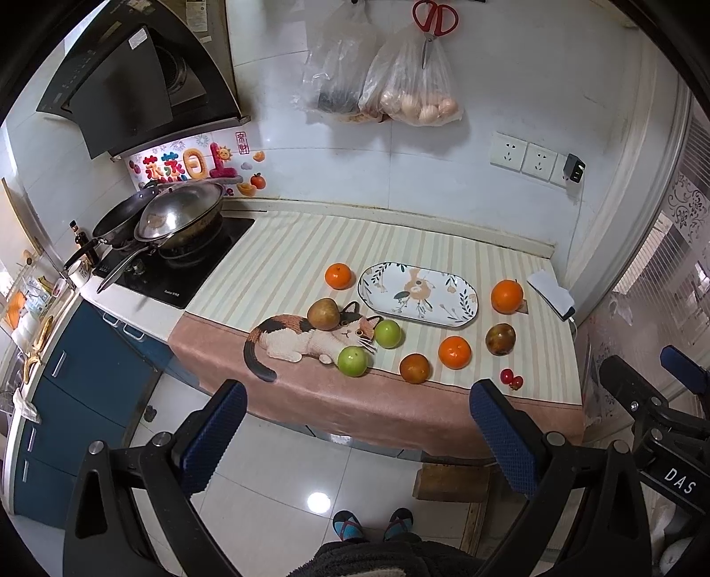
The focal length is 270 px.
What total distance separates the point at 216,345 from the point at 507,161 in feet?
2.801

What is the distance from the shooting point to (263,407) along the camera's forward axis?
613 mm

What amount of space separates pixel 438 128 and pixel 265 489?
1.475 m

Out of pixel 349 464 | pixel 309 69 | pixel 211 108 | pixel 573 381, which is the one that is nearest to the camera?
pixel 309 69

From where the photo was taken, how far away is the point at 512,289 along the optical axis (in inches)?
21.83

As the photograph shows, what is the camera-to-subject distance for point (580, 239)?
58.3 centimetres

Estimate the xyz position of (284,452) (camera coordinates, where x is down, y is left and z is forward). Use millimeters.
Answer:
(693, 329, 1077)

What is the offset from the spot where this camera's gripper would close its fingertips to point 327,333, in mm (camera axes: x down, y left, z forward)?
(33, 63, 447)

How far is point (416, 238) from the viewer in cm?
77.9

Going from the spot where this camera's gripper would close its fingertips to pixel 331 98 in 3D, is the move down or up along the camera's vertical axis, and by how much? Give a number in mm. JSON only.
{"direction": "up", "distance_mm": 475}

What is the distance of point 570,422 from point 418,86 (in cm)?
78.9

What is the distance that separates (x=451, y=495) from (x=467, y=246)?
89.2 centimetres

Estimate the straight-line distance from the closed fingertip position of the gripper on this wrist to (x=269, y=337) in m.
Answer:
0.481

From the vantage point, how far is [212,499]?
89.1cm

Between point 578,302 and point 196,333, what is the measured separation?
43.20 inches

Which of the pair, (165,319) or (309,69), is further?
(165,319)

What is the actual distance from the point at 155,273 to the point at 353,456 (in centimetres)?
107.5

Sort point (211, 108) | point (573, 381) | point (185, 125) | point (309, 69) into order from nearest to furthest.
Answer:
point (309, 69)
point (573, 381)
point (211, 108)
point (185, 125)

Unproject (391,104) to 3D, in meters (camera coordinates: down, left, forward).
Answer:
(-0.427, -0.075, 0.479)

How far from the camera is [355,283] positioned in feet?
2.183

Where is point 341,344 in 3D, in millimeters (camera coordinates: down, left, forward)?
(89, 31, 559)

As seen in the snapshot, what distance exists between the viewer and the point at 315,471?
103.0 cm

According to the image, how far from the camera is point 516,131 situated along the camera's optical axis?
0.497 meters

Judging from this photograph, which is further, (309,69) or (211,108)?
(211,108)

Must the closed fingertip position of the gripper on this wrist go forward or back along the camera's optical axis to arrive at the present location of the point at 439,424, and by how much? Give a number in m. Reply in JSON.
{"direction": "forward", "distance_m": 0.318}

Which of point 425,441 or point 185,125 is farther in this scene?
point 185,125

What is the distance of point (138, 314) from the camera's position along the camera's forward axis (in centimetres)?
61.6
